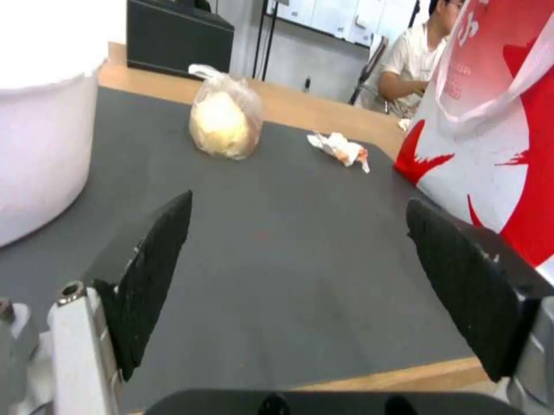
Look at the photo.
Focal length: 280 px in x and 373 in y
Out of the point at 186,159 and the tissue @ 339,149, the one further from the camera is the tissue @ 339,149.
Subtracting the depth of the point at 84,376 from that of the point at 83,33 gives 19 cm.
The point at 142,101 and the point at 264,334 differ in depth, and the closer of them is the point at 264,334.
